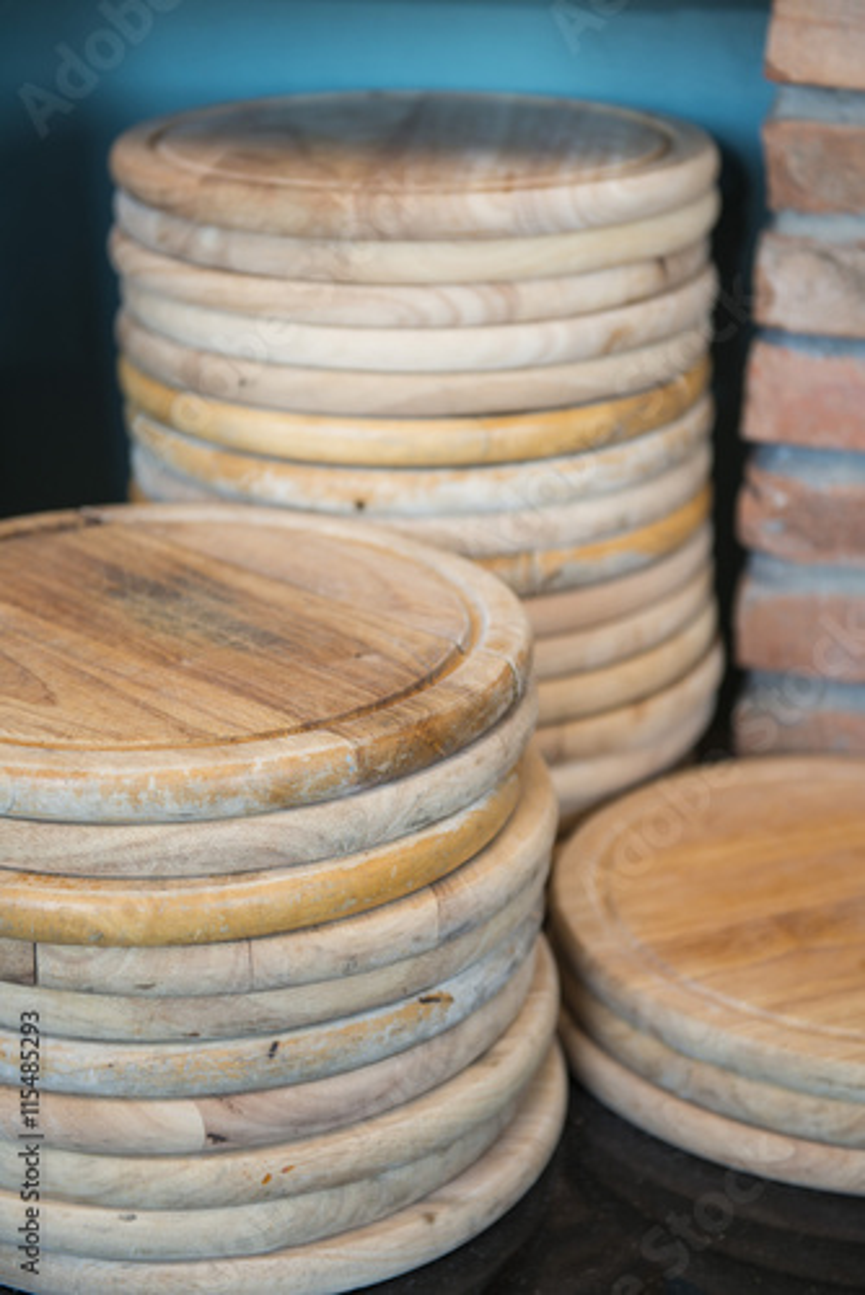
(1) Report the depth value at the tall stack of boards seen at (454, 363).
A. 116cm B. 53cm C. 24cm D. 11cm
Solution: A
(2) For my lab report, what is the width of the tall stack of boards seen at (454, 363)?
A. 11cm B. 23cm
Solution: B
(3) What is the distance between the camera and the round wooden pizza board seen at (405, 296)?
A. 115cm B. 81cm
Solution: A
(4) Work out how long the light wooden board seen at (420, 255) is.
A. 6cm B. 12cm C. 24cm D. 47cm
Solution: C
